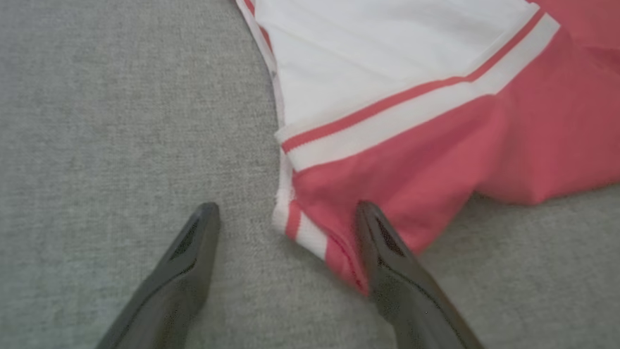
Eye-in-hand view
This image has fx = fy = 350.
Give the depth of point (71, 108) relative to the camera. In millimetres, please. ~108 millimetres
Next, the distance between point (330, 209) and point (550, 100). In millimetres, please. ~116 millimetres
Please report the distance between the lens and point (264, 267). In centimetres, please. ~9.2 centimetres
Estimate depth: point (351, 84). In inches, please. ~4.9 inches
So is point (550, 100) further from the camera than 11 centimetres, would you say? Yes
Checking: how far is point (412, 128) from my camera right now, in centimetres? ~11.1 centimetres
